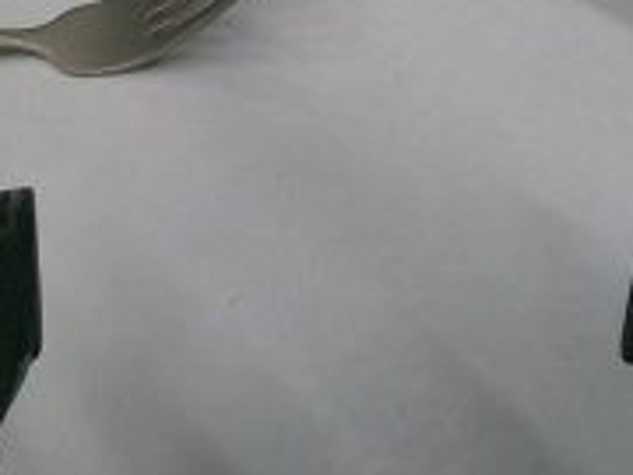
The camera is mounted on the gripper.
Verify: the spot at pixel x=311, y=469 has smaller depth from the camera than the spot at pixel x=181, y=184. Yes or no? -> Yes
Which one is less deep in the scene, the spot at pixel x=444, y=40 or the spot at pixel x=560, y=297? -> The spot at pixel x=560, y=297
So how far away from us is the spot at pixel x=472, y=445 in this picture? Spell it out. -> One hundred twenty-one millimetres
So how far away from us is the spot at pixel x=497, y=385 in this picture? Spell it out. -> One hundred twenty-six millimetres
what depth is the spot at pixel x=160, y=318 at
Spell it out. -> One hundred thirty-one millimetres
